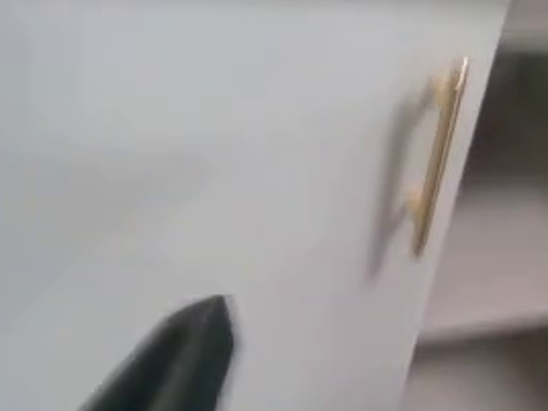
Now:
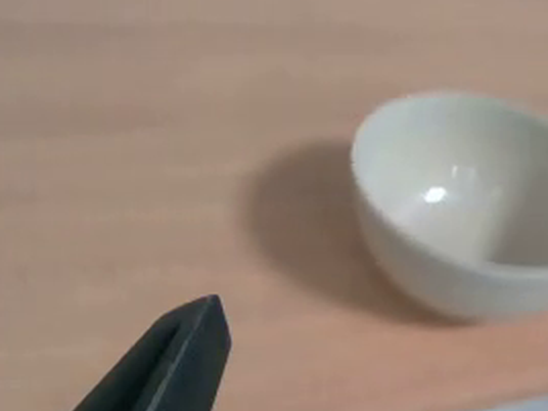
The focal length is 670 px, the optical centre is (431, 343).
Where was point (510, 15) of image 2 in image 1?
out of view
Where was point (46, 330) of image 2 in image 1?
out of view
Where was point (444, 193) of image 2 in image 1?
out of view
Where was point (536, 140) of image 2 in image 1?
out of view
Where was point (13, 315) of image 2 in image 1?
out of view
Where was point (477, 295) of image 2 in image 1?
out of view
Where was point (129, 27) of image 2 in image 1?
out of view
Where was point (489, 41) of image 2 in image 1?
out of view
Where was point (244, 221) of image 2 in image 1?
out of view
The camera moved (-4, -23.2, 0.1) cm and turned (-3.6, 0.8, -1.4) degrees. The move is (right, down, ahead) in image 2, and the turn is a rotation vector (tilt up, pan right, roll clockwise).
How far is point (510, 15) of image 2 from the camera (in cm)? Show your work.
Match in image 1: out of view, so can't triangulate
Depth ≈ 59.3 cm
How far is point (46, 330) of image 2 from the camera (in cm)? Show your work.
Match in image 1: out of view, so can't triangulate
Depth ≈ 25.7 cm
